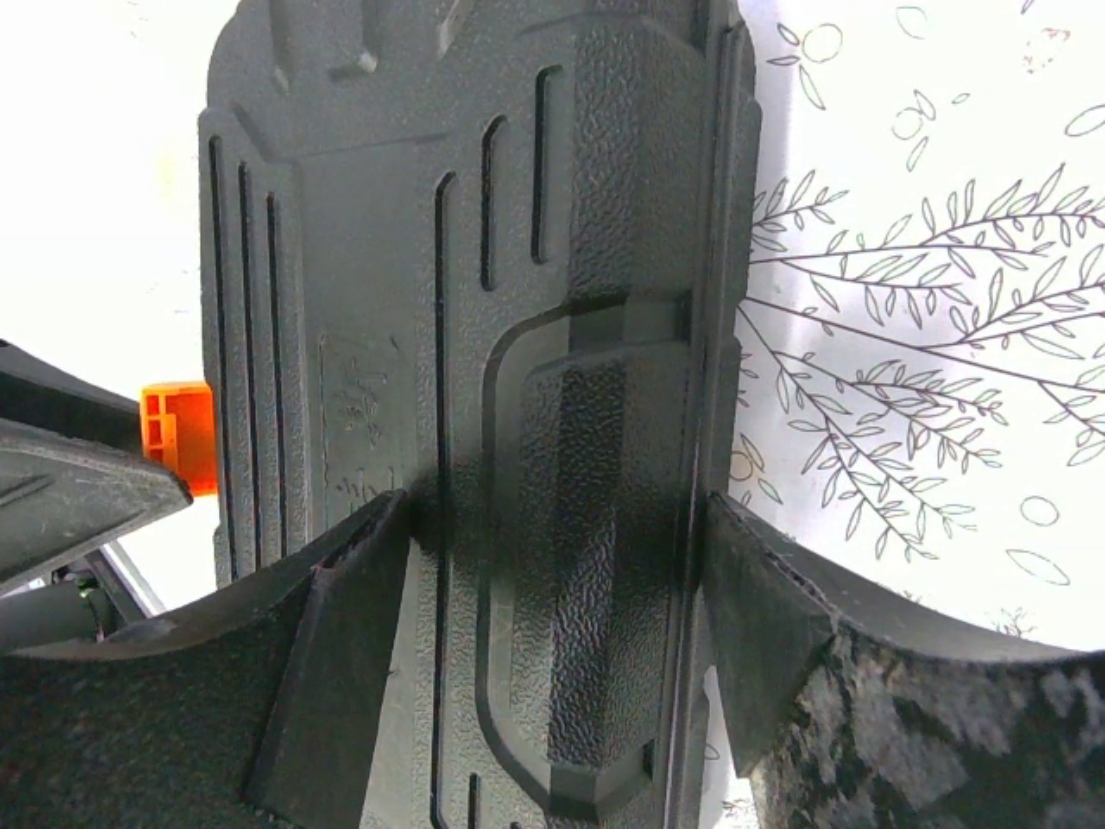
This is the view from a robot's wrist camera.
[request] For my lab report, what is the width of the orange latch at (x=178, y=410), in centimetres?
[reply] 2.0 cm
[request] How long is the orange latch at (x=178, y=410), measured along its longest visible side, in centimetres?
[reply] 2.8 cm
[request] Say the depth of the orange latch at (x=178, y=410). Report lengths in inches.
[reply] 7.9 in
